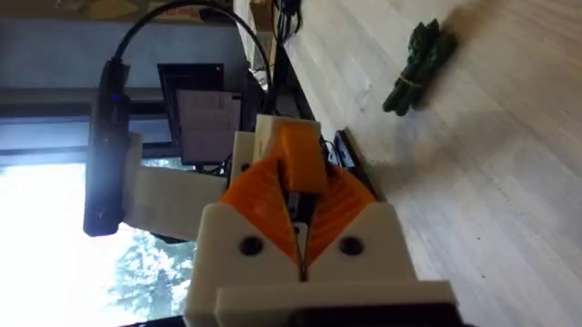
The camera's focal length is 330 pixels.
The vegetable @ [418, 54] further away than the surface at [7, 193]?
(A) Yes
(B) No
B
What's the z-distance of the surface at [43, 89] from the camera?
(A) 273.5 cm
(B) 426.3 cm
A
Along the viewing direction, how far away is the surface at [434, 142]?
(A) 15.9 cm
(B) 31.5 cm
B
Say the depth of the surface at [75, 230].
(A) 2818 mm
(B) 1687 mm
A
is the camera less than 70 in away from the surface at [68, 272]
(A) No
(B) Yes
A
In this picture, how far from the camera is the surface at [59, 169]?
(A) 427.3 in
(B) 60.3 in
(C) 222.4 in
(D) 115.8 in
D
